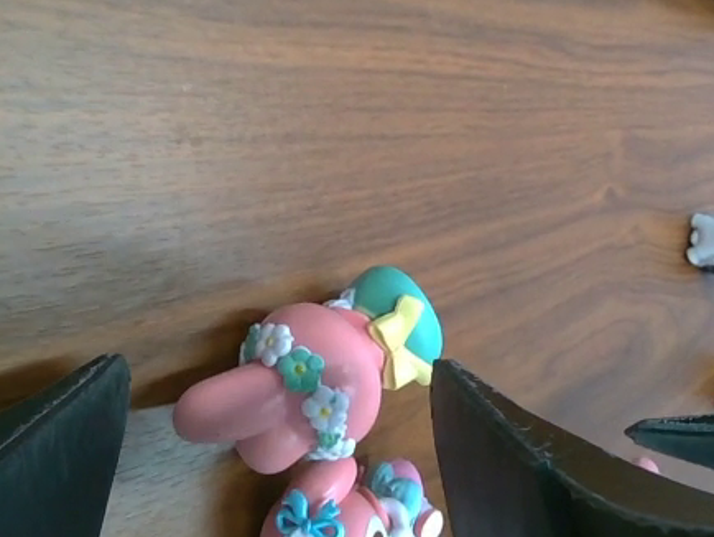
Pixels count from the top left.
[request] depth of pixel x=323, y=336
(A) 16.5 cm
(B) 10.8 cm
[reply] A
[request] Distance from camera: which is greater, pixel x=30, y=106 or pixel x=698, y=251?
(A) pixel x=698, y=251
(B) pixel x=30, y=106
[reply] A
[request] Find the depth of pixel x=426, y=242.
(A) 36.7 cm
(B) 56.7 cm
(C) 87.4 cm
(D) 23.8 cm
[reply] D
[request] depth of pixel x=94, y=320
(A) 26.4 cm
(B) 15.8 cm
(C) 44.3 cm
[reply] B
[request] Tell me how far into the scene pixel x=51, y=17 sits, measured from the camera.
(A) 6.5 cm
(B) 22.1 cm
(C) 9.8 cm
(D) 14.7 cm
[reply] D
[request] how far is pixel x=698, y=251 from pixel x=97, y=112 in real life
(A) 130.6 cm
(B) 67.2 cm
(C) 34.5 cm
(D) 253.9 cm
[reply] C
